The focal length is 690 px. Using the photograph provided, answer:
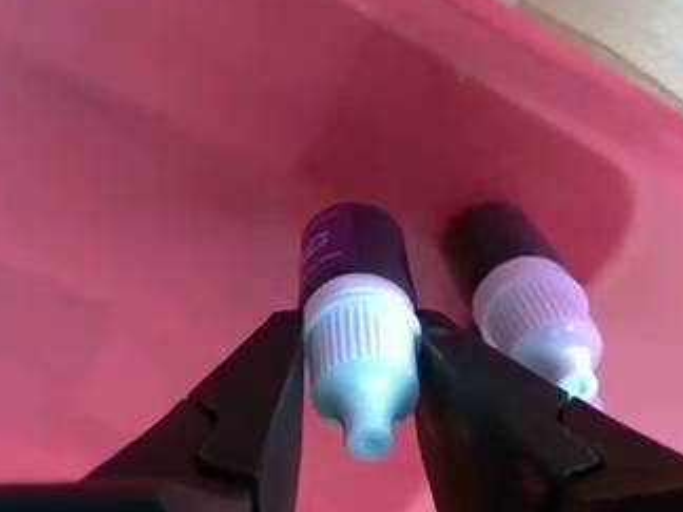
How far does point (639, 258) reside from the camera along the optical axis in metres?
0.148

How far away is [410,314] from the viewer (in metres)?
0.100

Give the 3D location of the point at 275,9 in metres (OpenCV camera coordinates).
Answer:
(-0.012, -0.044, 0.118)

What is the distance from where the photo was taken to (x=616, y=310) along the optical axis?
153 millimetres

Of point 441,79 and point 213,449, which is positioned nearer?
point 213,449

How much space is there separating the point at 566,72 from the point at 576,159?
0.057 feet

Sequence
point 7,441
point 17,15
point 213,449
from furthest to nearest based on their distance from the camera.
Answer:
point 7,441
point 17,15
point 213,449

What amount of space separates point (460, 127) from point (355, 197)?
24 mm

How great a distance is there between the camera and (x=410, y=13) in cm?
12.1

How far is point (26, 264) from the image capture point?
136mm

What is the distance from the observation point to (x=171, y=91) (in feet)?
0.404

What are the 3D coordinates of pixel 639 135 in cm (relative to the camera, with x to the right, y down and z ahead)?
(5.8, -2.3, 13.5)

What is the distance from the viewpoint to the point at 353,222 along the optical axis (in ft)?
0.394

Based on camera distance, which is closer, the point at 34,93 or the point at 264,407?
the point at 264,407

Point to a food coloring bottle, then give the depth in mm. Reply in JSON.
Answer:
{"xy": [359, 321], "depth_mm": 95}

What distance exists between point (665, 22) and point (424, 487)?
0.115 meters

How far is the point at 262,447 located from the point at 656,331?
12.0 centimetres

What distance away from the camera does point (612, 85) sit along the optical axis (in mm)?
131
